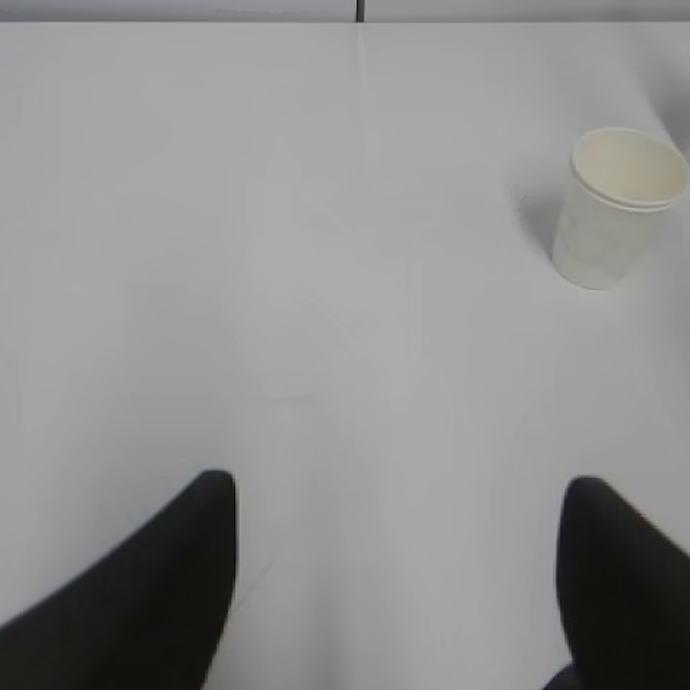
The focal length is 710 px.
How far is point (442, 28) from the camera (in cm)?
69.2
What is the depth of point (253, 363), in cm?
41.0
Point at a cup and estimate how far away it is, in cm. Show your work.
Location: (628, 173)
Opposite edges: (557, 270), (652, 137)
Span in the image = √((652 - 557)² + (270 - 137)²) = 163 px
Actual span ≈ 9.9 cm
Distance = focal length · actual span / span in the image = 710 · 9.9 / 163 = 43.1 cm
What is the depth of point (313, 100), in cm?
59.7
